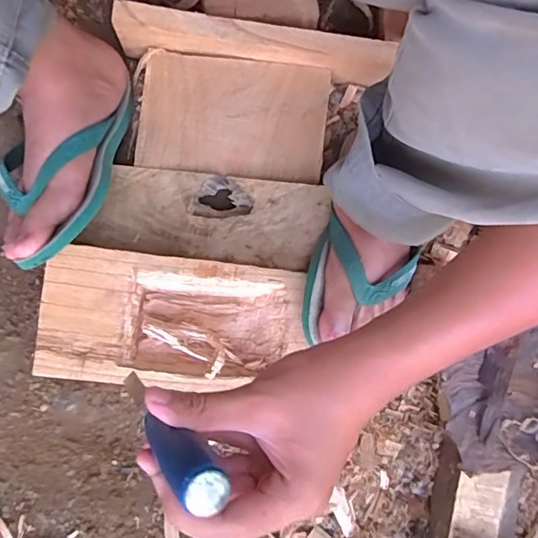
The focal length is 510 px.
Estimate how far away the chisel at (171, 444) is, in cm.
30.0
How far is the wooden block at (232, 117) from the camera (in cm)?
53.0
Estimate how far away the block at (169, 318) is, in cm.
46.3
